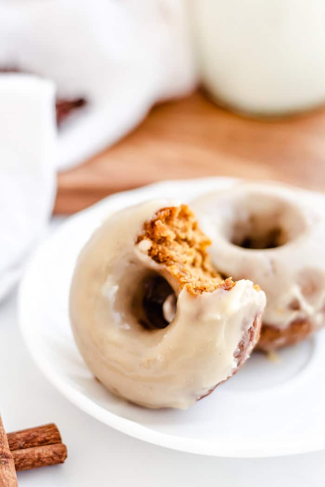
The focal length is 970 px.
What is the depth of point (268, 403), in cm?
37.9
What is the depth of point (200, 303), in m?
0.34
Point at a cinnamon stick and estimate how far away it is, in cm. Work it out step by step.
Location: (39, 457)
Edges: (0, 483), (66, 451)
Span in the image = √((66 - 0)² + (483 - 451)²) = 73 px
True span ≈ 2.7 cm
Distance from the camera = focal length · true span / span in the image = 970 · 2.7 / 73 = 35.9 cm
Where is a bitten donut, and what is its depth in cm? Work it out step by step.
Location: (160, 309)
Edges: (113, 215), (204, 395)
Span in the image = √((204 - 113)² + (395 - 215)²) = 202 px
True span ≈ 7.5 cm
Distance from the camera = focal length · true span / span in the image = 970 · 7.5 / 202 = 36.0 cm
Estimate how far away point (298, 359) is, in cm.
40.5
